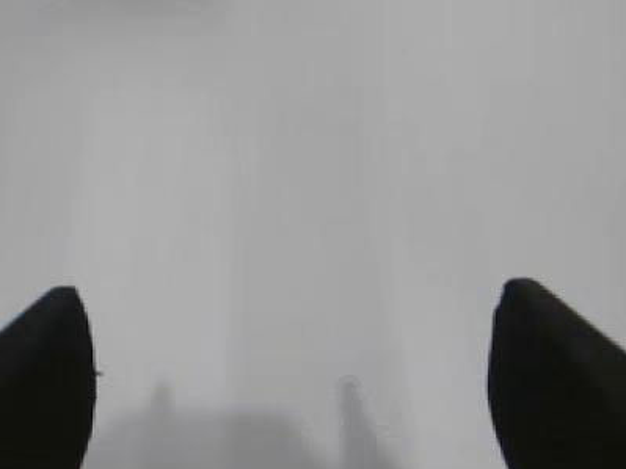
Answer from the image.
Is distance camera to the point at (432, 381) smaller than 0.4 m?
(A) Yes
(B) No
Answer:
(A)
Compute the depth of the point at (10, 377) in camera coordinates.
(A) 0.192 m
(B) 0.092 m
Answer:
(B)
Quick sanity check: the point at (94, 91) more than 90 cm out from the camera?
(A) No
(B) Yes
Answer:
(A)
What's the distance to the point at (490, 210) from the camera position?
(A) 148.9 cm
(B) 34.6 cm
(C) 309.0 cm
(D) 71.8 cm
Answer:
(B)
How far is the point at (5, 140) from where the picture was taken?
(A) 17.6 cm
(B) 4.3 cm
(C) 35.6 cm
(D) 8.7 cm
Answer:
(C)
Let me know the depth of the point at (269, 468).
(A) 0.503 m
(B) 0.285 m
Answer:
(B)
